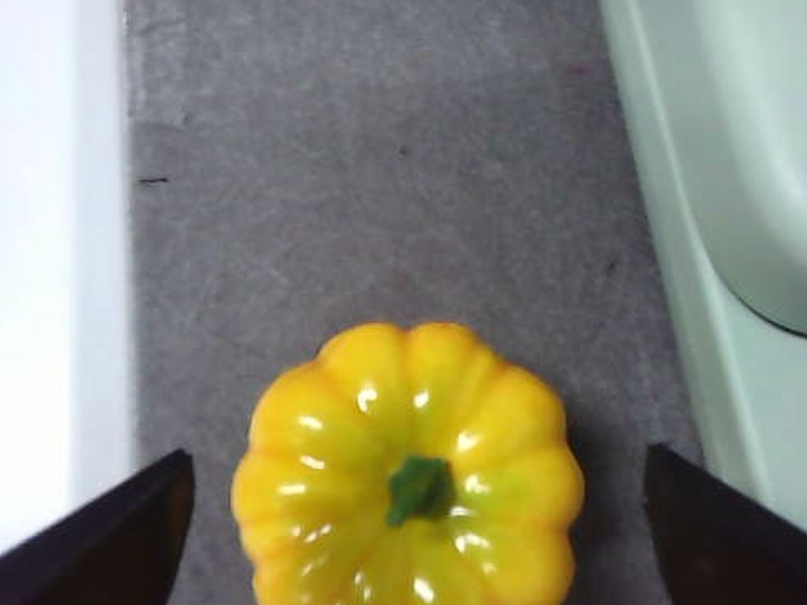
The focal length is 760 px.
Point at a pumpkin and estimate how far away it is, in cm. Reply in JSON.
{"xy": [409, 501], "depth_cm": 15.0}
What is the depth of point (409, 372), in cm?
16.1
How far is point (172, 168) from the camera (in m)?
0.239
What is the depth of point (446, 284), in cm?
22.6
